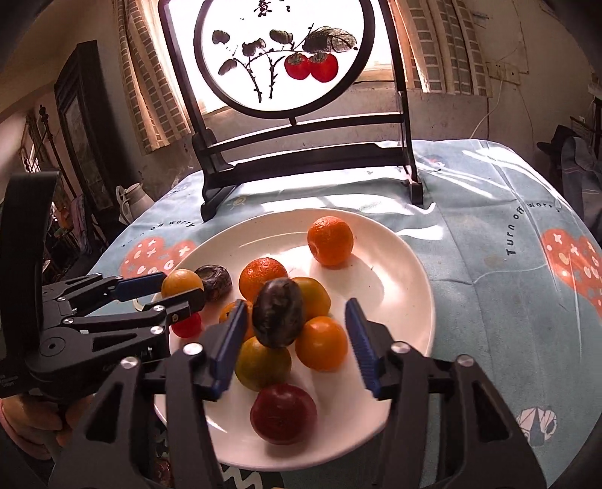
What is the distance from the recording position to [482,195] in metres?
0.241

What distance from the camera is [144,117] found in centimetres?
75.6

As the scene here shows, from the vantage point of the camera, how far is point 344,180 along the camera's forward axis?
0.367 meters

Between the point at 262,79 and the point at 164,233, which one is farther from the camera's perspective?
the point at 164,233

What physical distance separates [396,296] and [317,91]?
28.1 centimetres

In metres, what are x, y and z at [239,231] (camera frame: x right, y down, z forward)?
(-0.071, -0.016, 0.273)

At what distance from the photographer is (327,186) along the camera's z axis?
36.1 cm

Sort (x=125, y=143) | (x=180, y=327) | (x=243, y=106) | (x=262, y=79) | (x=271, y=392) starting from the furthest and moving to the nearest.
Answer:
(x=125, y=143) > (x=243, y=106) > (x=262, y=79) > (x=180, y=327) > (x=271, y=392)

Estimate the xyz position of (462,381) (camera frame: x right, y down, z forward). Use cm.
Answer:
(5.5, 4.6, 5.3)

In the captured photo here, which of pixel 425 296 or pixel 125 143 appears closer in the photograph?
pixel 425 296

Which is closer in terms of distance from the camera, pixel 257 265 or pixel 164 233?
pixel 257 265

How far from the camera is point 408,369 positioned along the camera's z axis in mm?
64

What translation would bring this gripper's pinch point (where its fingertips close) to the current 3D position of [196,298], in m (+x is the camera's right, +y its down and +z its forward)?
(-0.076, 0.003, 0.027)

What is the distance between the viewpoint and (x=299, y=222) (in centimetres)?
26.6

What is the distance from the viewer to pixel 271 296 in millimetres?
117

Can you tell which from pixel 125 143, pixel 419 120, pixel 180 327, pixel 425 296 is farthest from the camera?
pixel 125 143

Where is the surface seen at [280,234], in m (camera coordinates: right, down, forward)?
(-0.020, -0.013, 0.269)

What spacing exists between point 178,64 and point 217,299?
0.391 m

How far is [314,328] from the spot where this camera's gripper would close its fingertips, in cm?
2.3

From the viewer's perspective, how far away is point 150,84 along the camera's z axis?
2.417 ft

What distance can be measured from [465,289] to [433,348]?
0.063 meters

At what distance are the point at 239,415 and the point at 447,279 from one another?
205 mm

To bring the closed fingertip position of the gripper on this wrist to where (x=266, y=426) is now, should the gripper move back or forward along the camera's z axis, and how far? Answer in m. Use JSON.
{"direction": "back", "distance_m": 0.033}

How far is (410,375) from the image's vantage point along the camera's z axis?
0.060 meters

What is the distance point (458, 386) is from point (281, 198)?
340 mm

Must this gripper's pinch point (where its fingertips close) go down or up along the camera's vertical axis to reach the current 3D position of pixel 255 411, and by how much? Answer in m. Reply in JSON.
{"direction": "down", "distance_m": 0.057}

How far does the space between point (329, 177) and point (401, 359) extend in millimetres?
354
